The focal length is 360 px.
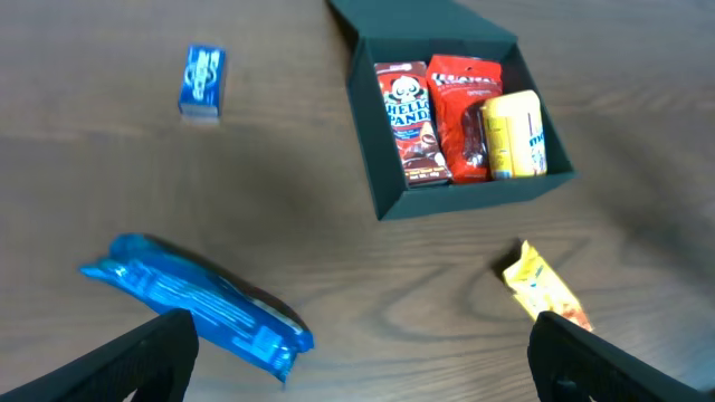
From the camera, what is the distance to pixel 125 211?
32.8 centimetres

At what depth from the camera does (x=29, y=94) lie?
0.347 meters

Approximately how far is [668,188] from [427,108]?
0.405 m

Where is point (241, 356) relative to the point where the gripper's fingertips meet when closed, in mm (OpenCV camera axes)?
(-93, 88, 190)

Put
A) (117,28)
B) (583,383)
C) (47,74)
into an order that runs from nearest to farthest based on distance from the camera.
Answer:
(583,383), (47,74), (117,28)

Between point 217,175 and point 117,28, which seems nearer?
point 217,175

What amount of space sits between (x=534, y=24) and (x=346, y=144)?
1.362ft

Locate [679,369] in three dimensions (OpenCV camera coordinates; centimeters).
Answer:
(36.0, 18.8, 40.5)

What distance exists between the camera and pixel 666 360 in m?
0.405

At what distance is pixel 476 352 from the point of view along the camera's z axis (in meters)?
0.357

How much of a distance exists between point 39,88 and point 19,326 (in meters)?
0.226

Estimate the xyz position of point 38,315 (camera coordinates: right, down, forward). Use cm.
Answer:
(-25.4, 8.9, 28.3)

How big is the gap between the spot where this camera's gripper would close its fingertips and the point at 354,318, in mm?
258

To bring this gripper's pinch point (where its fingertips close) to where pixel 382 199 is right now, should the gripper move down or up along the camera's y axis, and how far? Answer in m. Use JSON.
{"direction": "up", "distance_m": 0.037}

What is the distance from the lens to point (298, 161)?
390 millimetres

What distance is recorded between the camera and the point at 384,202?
1.200 ft

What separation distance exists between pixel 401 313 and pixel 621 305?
0.897ft

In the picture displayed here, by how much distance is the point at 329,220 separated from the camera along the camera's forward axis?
37.2cm

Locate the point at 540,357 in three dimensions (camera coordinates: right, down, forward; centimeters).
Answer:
(4.5, 3.9, 8.9)

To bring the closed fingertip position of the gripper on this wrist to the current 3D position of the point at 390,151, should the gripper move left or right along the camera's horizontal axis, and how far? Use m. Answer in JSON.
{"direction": "right", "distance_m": 0.029}

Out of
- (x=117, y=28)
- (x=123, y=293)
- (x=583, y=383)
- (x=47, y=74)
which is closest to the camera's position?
(x=583, y=383)

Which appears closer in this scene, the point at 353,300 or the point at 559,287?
the point at 353,300

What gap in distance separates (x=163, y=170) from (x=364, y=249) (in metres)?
0.212

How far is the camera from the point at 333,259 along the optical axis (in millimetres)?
358

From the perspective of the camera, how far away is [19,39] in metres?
0.367

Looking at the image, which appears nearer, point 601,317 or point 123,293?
point 123,293

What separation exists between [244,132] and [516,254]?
1.086ft
